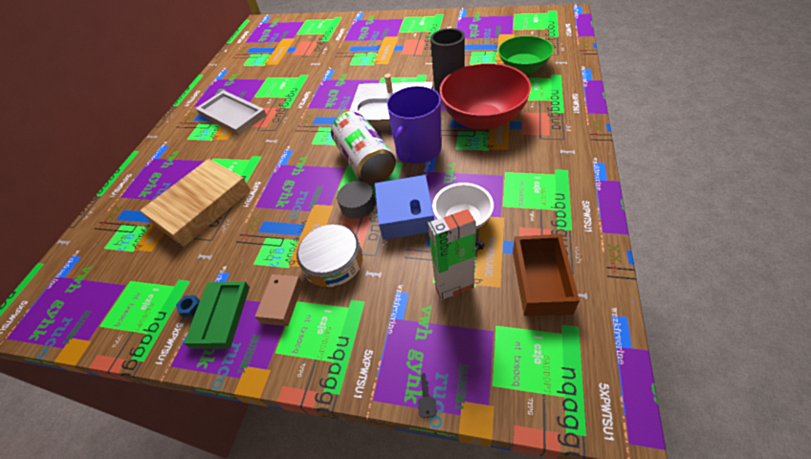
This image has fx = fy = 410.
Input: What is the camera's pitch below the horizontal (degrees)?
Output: Approx. 51°
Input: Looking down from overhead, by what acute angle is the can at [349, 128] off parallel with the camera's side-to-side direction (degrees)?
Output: Approx. 63°
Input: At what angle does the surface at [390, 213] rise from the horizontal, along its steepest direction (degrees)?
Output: Approx. 0°
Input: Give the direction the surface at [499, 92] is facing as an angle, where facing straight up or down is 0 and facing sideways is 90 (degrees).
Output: Approx. 46°
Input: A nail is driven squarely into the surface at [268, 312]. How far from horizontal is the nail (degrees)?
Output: Approx. 89°
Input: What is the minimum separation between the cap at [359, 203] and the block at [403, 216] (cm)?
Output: Approx. 0.6 cm
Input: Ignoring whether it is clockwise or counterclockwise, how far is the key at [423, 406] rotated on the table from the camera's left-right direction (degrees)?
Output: Approx. 86°
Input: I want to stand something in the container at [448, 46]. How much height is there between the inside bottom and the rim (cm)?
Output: Approx. 9.2 cm
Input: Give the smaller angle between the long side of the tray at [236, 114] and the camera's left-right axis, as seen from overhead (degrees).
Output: Approx. 37°
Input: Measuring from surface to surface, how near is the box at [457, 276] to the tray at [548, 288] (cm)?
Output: Approx. 5.5 cm
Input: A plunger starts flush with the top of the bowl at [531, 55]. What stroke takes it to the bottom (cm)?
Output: Approx. 2.8 cm
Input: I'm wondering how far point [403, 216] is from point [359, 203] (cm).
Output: Approx. 7.8 cm
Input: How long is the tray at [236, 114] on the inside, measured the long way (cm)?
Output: Approx. 12.0 cm
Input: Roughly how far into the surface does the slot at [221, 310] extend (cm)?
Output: Approx. 0.6 cm
